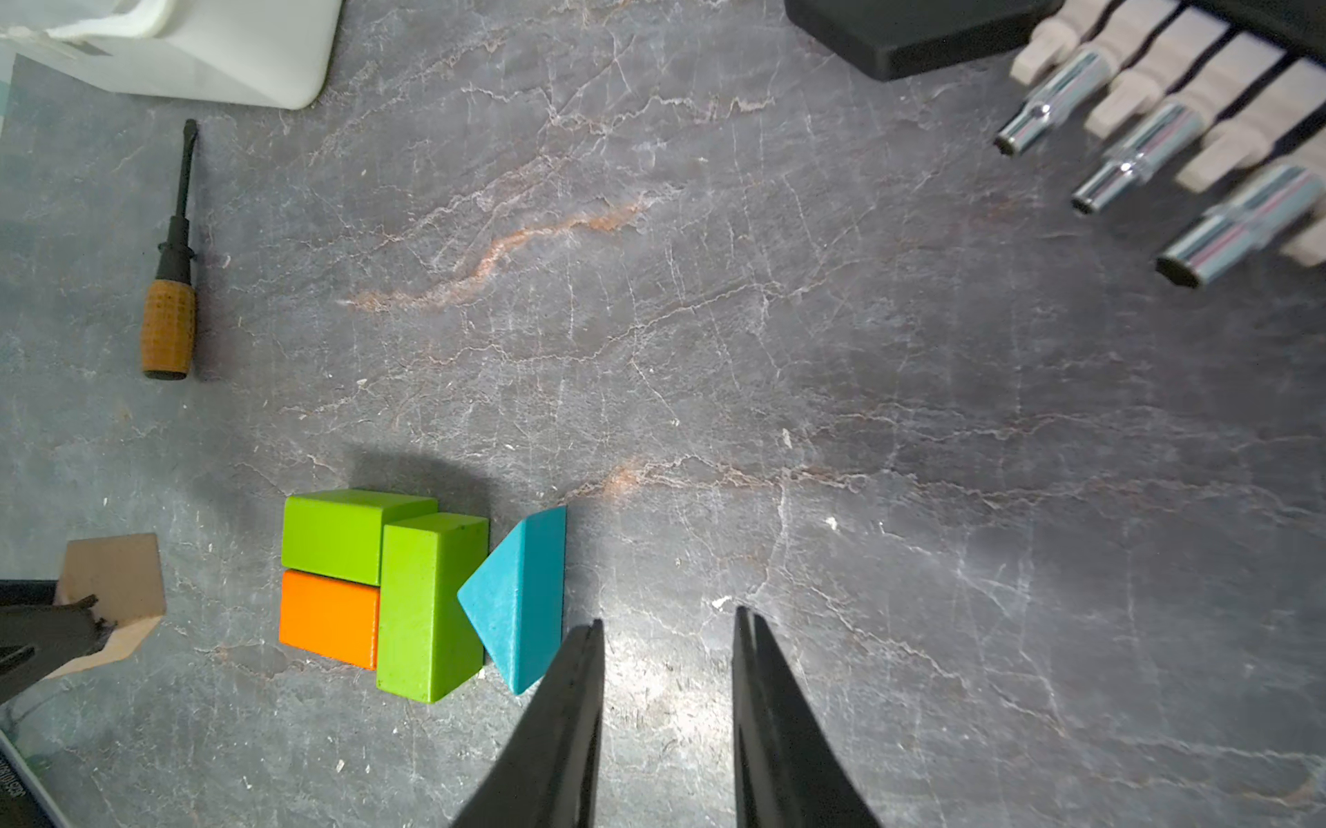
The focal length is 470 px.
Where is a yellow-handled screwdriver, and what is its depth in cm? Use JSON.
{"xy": [168, 314], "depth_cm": 28.1}
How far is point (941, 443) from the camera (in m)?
0.149
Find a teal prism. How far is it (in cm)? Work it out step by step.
Location: (519, 594)
Edges: (458, 597), (563, 601)
Apparent size = sqrt((563 - 458)^2 + (601 - 597)^2) = 105 px
Real size: about 4.0 cm
Depth = focal length * real size / apparent size = 470 * 4.0 / 105 = 17.9 cm
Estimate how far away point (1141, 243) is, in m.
0.134
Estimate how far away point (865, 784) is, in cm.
15.0
